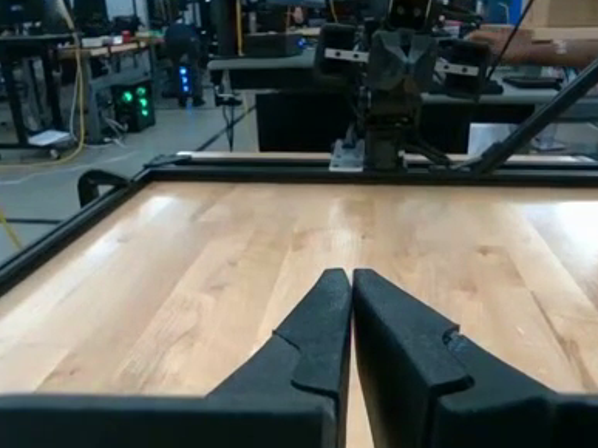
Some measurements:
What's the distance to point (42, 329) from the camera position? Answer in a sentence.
I'd estimate 0.440 m.
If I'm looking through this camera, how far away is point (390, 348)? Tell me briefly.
Approximately 0.081 m.
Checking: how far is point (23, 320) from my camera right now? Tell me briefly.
Approximately 0.455 m.
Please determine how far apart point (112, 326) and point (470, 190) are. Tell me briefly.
approx 0.526 m
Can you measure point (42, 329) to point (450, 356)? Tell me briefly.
Roughly 0.452 m.
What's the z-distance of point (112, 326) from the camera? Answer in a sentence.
It's 0.440 m away.
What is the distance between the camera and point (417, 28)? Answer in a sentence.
It's 0.567 m away.
